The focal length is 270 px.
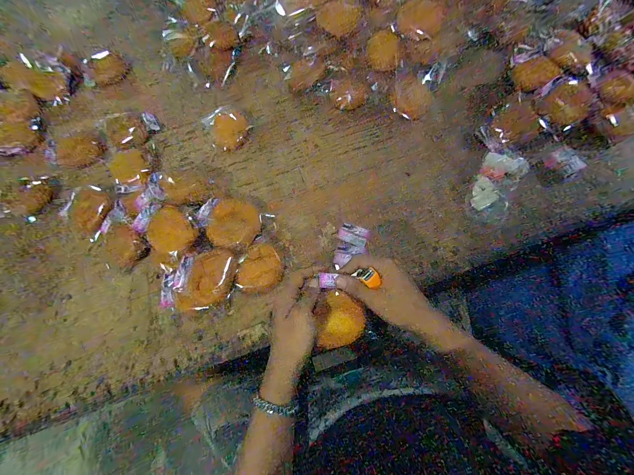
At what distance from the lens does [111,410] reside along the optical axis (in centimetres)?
39.4

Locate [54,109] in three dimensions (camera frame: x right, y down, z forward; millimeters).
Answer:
(-578, -282, 592)

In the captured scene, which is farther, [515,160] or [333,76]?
[333,76]

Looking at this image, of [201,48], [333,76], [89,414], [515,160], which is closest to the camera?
[89,414]

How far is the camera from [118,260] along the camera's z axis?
1.509 feet

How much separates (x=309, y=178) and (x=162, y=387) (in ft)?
1.42

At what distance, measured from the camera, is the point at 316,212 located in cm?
50.5

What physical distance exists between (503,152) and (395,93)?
232 mm

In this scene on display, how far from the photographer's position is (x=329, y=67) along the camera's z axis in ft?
1.88

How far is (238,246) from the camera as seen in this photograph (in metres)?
0.46

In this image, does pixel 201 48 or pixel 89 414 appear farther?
pixel 201 48

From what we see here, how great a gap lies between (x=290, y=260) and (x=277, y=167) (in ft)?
0.66

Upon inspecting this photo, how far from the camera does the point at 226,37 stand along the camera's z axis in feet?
2.06

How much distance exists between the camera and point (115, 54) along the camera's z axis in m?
0.64

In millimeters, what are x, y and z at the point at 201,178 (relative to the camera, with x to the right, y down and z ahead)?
(-217, -110, 502)

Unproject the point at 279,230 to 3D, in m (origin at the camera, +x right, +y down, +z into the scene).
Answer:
(-0.068, -0.012, 0.489)

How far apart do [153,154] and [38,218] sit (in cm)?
23.2

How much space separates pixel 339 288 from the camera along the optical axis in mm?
333

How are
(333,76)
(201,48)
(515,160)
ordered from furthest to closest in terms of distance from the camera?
(201,48)
(333,76)
(515,160)

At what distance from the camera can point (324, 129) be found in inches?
22.25

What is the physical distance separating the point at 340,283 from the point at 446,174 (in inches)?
13.16

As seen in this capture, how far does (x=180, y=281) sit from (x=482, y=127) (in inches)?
23.60
